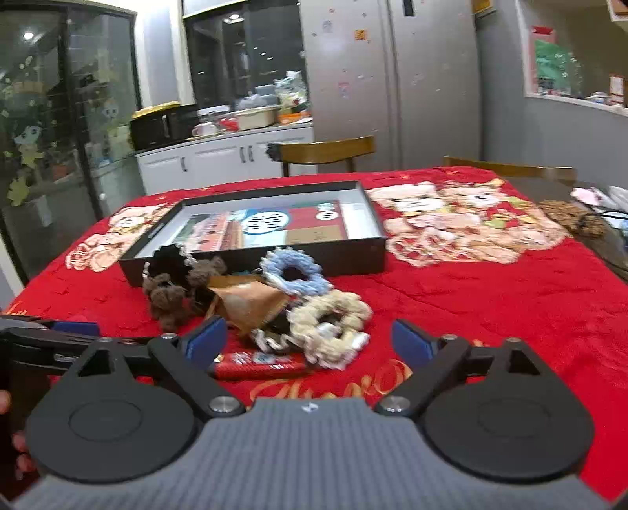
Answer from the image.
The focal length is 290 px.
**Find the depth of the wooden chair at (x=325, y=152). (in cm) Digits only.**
118.6

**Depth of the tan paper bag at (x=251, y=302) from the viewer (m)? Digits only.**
0.217

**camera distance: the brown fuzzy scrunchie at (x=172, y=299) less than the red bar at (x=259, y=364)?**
No

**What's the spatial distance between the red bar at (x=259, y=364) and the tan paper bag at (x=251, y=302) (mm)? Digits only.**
48

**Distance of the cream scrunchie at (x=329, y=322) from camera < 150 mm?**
No

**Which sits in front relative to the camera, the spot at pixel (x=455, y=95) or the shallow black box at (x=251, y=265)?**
shallow black box at (x=251, y=265)

